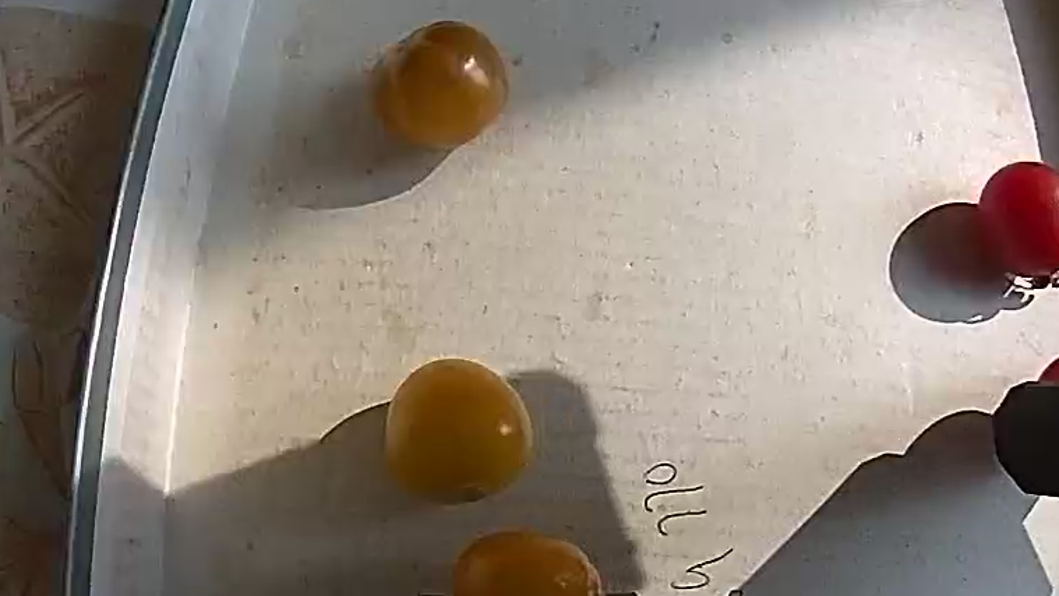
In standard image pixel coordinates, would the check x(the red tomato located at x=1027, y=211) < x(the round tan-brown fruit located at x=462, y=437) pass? no
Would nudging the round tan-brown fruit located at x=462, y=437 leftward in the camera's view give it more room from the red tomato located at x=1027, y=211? yes
